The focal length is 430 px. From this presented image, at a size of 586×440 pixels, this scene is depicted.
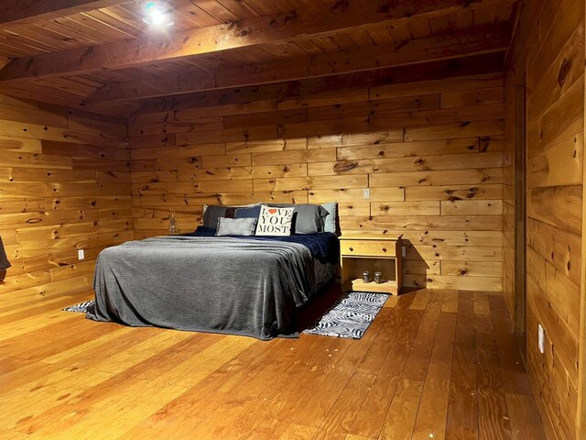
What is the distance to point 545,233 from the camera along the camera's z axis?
1883 mm

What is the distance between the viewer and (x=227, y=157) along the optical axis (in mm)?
5219

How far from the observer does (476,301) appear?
156 inches

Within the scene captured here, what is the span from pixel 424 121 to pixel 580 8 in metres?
3.15

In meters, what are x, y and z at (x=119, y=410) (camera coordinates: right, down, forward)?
(-0.86, 0.94, 2.13)

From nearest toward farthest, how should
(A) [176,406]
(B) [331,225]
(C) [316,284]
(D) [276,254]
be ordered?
(A) [176,406]
(D) [276,254]
(C) [316,284]
(B) [331,225]

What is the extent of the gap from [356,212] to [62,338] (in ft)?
9.85

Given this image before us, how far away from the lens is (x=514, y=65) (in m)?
3.25

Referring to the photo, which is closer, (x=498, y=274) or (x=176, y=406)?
(x=176, y=406)

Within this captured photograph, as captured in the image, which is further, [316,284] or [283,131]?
[283,131]

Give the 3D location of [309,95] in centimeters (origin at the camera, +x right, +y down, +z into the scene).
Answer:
(18, -138, 483)

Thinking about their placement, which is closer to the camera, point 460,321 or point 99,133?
point 460,321

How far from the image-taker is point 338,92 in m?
4.71

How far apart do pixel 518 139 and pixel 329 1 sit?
159cm

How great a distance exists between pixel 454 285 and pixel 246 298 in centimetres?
235

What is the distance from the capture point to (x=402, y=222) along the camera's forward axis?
456 centimetres

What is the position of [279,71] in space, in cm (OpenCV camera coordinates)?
(-13, -145, 423)

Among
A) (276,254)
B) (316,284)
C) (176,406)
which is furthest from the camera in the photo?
(316,284)

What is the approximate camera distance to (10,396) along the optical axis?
2320mm

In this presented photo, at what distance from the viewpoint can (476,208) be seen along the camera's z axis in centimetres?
429

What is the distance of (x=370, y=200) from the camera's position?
4.67 meters

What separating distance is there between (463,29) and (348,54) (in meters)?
1.00

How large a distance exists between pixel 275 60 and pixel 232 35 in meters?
1.08
